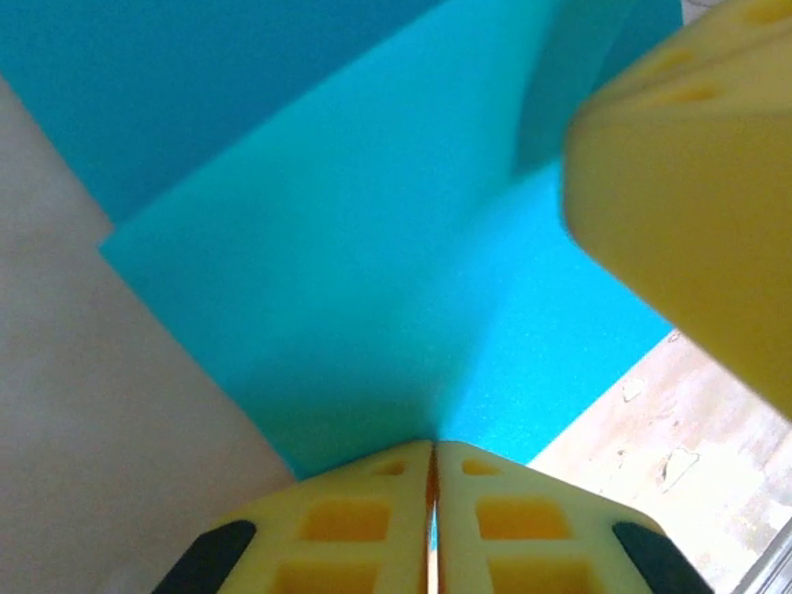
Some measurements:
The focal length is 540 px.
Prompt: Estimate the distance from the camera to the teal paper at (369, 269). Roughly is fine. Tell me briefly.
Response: About 75 millimeters from the camera.

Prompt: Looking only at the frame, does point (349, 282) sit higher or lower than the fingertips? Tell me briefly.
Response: Point (349, 282) is higher in the frame.

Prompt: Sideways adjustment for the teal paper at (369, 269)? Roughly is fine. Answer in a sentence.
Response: My estimate is 9 millimeters to the left.

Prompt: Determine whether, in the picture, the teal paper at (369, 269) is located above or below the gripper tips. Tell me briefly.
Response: The teal paper at (369, 269) appears above the gripper tips in the picture.

